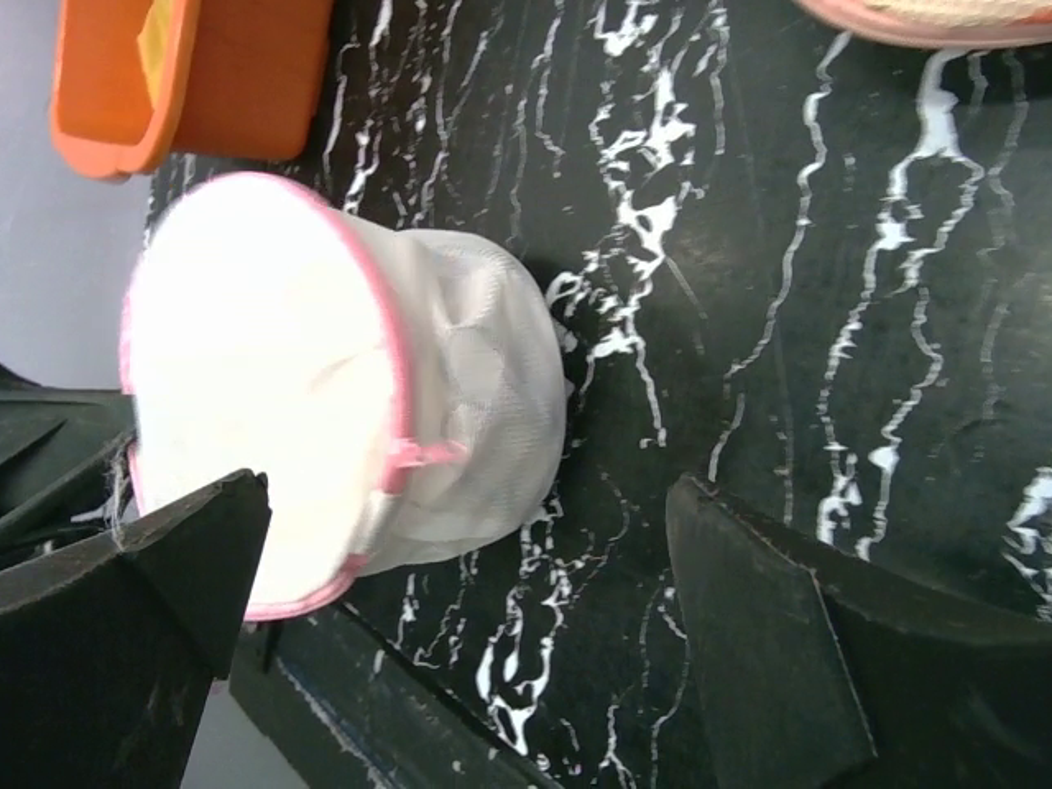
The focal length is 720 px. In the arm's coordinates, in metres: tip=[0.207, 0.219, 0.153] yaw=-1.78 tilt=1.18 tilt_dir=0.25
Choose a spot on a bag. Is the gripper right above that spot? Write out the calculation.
Bag: at (344, 378)
Going straight down, the gripper lands at: (772, 479)
Gap right in the picture ≈ -0.082 m
Gap up in the picture ≈ 0.033 m
Picture right, in the arm's axes = (cos(yaw), sin(yaw)) = (cos(-1.78), sin(-1.78)) = (-0.208, -0.978)
Picture up, in the arm's axes = (-sin(yaw), cos(yaw)) = (0.978, -0.208)
Move = gap right × picture right + gap up × picture up = -0.082 × (-0.208, -0.978) + 0.033 × (0.978, -0.208) = (0.049, 0.073) m
Target = tip + move = (0.207, 0.219) + (0.049, 0.073) = (0.256, 0.292) m
Length of the move = √(0.049² + 0.073²) = 0.088 m
Lined up (within 0.02 m)? 0.088 ≥ 0.02, so no
